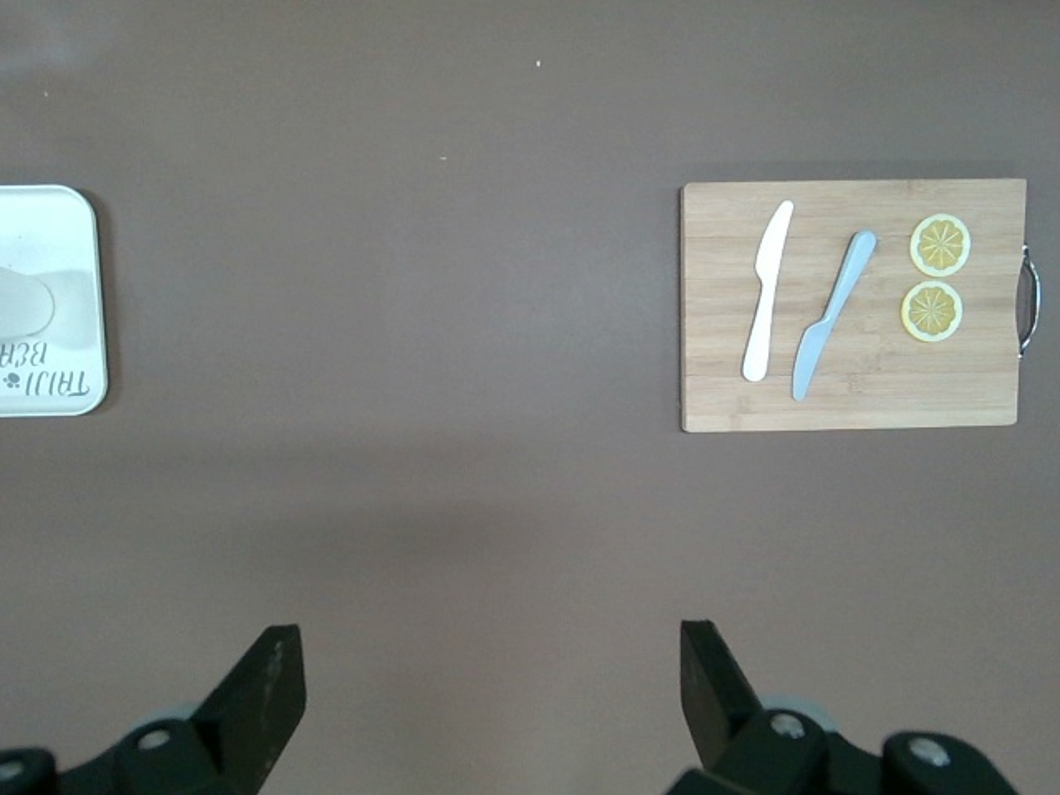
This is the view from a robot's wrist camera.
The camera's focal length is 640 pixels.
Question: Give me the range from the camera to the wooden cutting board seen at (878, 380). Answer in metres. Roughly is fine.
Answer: 0.62

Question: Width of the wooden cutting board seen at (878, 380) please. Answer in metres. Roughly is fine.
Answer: 0.33

